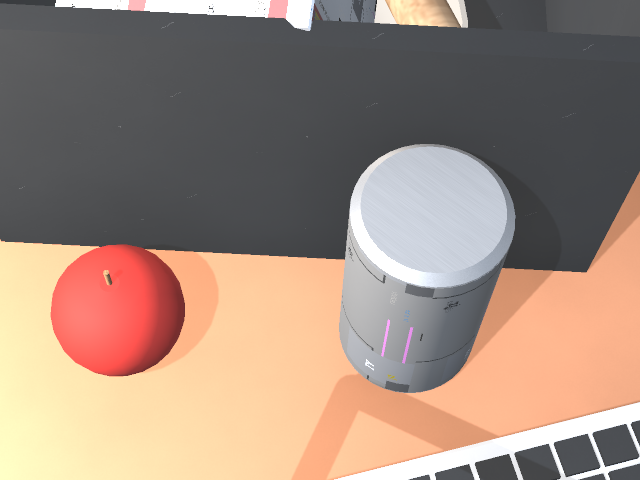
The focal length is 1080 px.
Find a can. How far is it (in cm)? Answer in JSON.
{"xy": [421, 264], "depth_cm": 41.3}
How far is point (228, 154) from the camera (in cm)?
47.0
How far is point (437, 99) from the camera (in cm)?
42.8
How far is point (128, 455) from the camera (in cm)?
49.9
